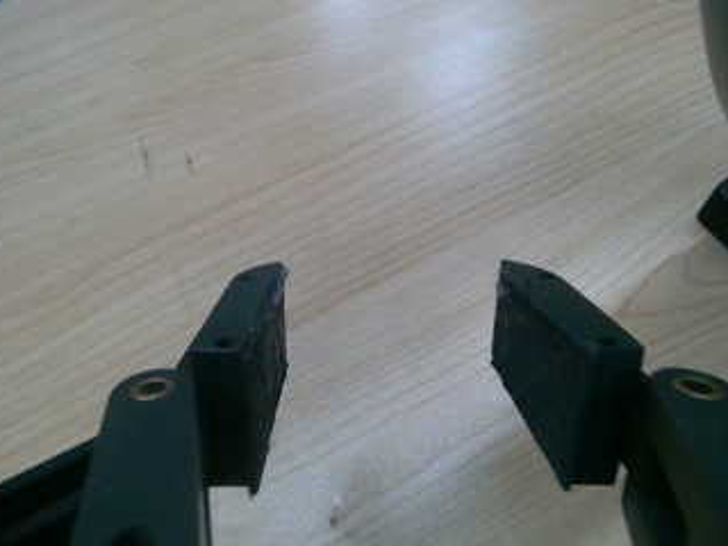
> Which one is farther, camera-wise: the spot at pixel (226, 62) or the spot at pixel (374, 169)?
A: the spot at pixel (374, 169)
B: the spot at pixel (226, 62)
B
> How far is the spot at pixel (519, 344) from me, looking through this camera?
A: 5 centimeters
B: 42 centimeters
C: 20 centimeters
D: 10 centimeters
D
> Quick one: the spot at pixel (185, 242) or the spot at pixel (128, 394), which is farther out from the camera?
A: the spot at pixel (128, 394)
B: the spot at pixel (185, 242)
B
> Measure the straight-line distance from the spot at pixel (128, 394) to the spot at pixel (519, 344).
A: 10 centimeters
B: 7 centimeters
B
